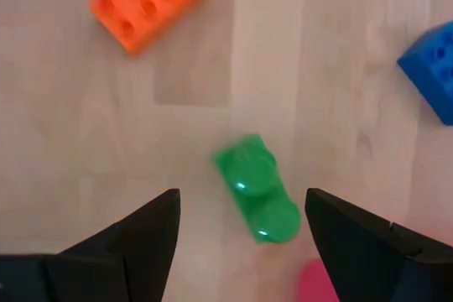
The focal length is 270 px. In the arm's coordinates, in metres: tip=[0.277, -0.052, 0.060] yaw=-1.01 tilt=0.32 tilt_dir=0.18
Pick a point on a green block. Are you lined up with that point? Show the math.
Green block: pixel (255, 199)
Spot straight below the gripper: (226, 180)
Gap right in the picture ≈ 0.016 m
Gap up in the picture ≈ -0.010 m
Picture right, in the arm's axes = (cos(yaw), sin(yaw)) = (cos(-1.01), sin(-1.01)) = (0.532, -0.847)
Picture up, in the arm's axes = (-sin(yaw), cos(yaw)) = (0.847, 0.532)
Move = gap right × picture right + gap up × picture up = 0.016 × (0.532, -0.847) + (-0.010) × (0.847, 0.532) = (0.000, -0.019) m
Target = tip + move = (0.277, -0.052) + (0.000, -0.019) = (0.277, -0.071) m
Length of the move = √(0.000² + (-0.019)²) = 0.019 m
Lined up (within 0.02 m)? 0.019 < 0.02, so yes
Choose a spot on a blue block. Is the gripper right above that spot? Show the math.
Blue block: pixel (448, 71)
Spot straight below the gripper: (226, 180)
Gap right in the picture ≈ 0.144 m
Gap up in the picture ≈ 0.067 m
Picture right, in the arm's axes = (cos(yaw), sin(yaw)) = (cos(-1.01), sin(-1.01)) = (0.532, -0.847)
Picture up, in the arm's axes = (-sin(yaw), cos(yaw)) = (0.847, 0.532)
Move = gap right × picture right + gap up × picture up = 0.144 × (0.532, -0.847) + 0.067 × (0.847, 0.532) = (0.133, -0.086) m
Target = tip + move = (0.277, -0.052) + (0.133, -0.086) = (0.410, -0.138) m
Length of the move = √(0.133² + (-0.086)²) = 0.158 m
Lined up (within 0.02 m)? 0.158 ≥ 0.02, so no
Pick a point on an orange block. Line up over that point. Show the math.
Orange block: pixel (142, 17)
Spot straight below the gripper: (226, 180)
Gap right in the picture ≈ -0.046 m
Gap up in the picture ≈ 0.089 m
Picture right, in the arm's axes = (cos(yaw), sin(yaw)) = (cos(-1.01), sin(-1.01)) = (0.532, -0.847)
Picture up, in the arm's axes = (-sin(yaw), cos(yaw)) = (0.847, 0.532)
Move = gap right × picture right + gap up × picture up = -0.046 × (0.532, -0.847) + 0.089 × (0.847, 0.532) = (0.051, 0.086) m
Target = tip + move = (0.277, -0.052) + (0.051, 0.086) = (0.328, 0.034) m
Length of the move = √(0.051² + 0.086²) = 0.100 m
Lined up before moving (within 0.02 m)? 0.100 ≥ 0.02, so no
